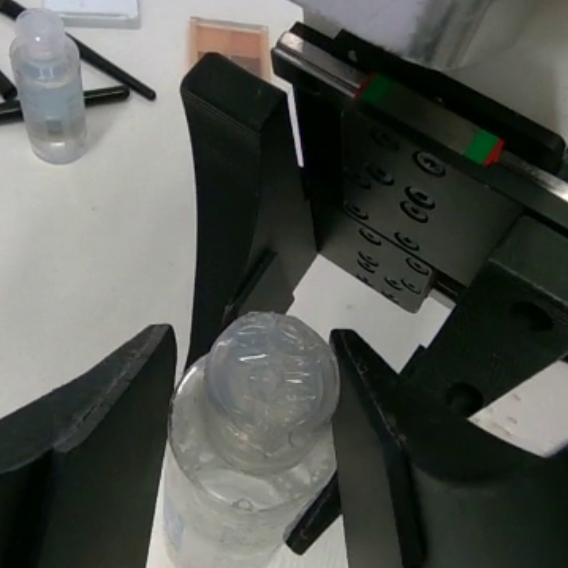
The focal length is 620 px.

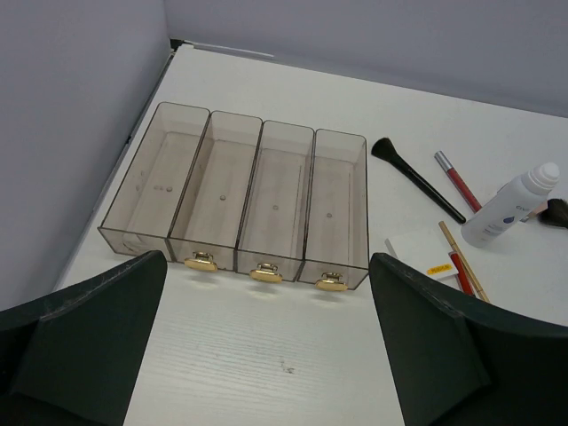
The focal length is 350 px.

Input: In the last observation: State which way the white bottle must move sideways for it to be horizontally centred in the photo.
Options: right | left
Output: left
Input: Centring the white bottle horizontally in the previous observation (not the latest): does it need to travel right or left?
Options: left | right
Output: right
